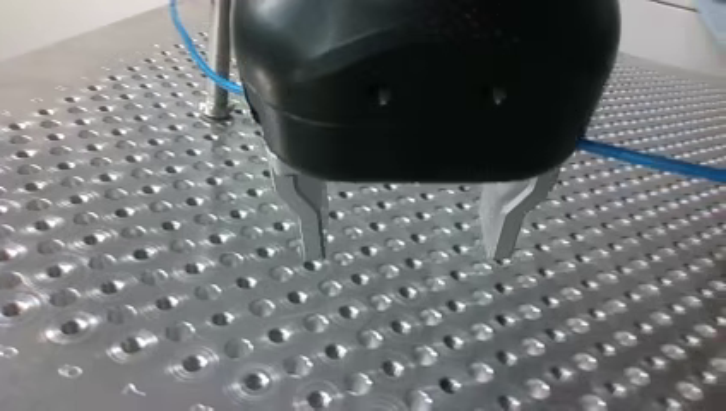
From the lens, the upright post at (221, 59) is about 11.2 inches away.
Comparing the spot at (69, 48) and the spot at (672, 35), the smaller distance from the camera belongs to the spot at (69, 48).
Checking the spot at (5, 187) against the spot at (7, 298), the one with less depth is the spot at (7, 298).
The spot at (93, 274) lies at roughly 7.2 inches from the camera.
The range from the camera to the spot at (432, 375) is 6.9 inches.
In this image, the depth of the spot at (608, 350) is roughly 8.0 inches.
